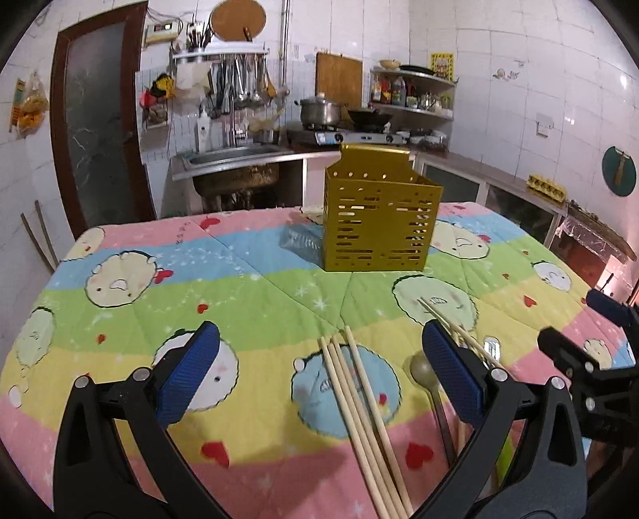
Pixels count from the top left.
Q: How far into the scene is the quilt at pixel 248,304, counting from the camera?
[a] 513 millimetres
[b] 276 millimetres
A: [b] 276 millimetres
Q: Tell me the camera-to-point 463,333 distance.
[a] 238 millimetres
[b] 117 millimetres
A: [a] 238 millimetres
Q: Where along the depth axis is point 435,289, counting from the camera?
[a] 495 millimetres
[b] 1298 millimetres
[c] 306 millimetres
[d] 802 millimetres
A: [c] 306 millimetres
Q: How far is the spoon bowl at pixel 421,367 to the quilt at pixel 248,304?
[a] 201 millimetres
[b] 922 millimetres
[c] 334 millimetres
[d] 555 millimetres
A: [a] 201 millimetres
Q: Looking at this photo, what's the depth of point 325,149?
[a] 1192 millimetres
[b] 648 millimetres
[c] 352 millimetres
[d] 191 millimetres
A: [a] 1192 millimetres
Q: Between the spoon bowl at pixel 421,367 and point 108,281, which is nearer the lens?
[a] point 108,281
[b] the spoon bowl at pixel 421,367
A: [b] the spoon bowl at pixel 421,367
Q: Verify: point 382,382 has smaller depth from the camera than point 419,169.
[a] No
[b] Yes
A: [b] Yes
